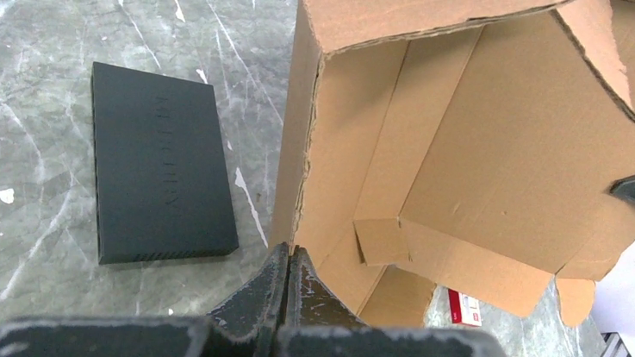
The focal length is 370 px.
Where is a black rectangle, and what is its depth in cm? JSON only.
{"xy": [165, 219], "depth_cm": 27.7}
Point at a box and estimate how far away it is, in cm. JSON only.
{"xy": [465, 314], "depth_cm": 45.0}
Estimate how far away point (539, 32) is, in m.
0.238
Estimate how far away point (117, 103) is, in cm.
28.9
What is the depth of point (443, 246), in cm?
34.6
